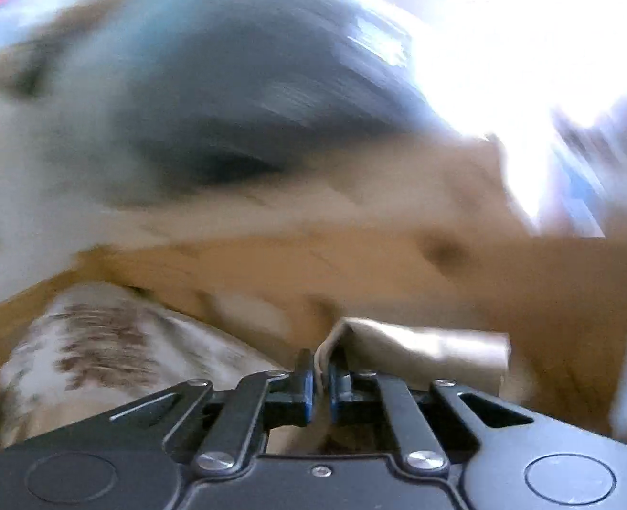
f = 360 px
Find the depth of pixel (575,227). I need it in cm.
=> 18.0 centimeters
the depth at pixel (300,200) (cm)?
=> 32.2 centimeters
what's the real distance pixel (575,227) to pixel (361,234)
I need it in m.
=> 0.161 meters
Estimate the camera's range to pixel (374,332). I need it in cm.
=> 11.9 centimeters
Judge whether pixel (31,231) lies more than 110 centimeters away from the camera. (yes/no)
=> no
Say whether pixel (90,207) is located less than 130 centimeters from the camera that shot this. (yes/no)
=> yes
